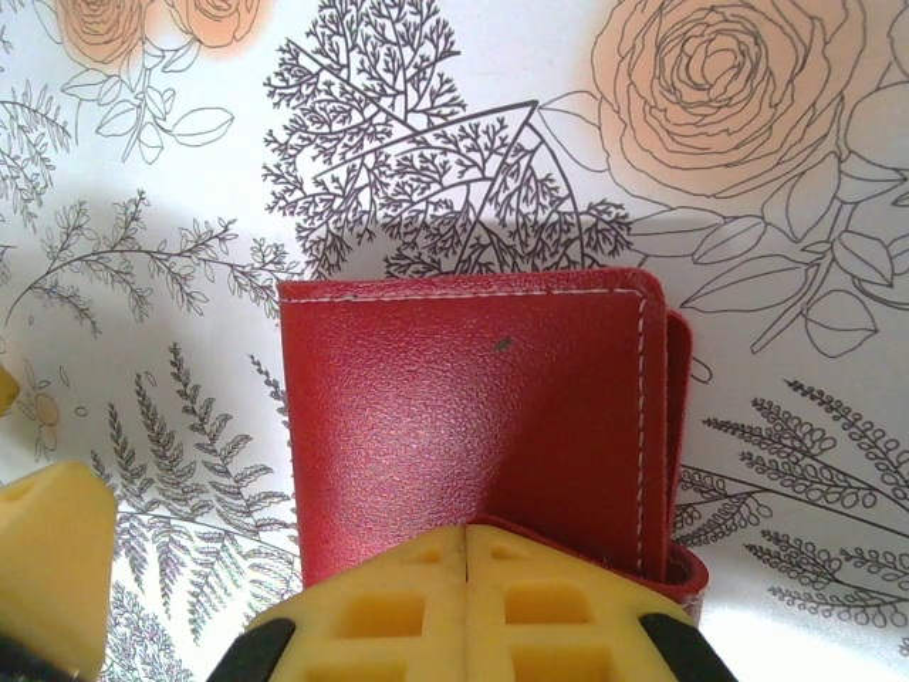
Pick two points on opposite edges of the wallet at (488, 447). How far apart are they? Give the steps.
Actual span ≈ 7.3 cm
Opposite edges: (292, 456), (681, 440)
Span in the image = sqrt((681 - 292)^2 + (456 - 440)^2) = 389 px
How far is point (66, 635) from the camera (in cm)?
9.7
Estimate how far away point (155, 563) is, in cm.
16.8
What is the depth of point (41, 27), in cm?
14.9
